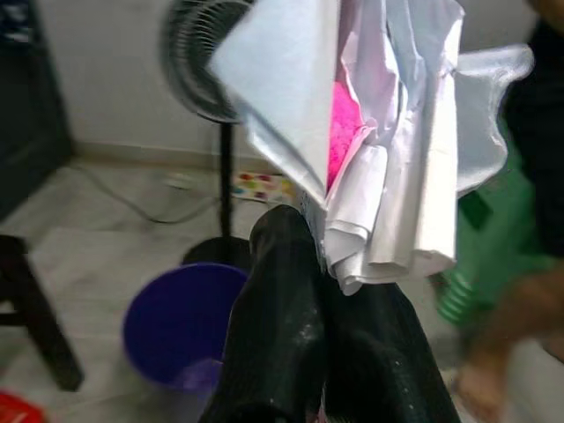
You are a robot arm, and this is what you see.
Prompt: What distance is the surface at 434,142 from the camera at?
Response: 6.4 centimeters

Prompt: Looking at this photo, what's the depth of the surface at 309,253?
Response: 6.7 centimeters

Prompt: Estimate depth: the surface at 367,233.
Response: 6.1 centimeters

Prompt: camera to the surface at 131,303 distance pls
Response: 67.1 centimeters

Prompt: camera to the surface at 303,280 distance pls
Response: 6.2 centimeters

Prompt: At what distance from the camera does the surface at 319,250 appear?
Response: 6.5 centimeters

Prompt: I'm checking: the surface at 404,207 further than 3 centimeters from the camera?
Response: yes

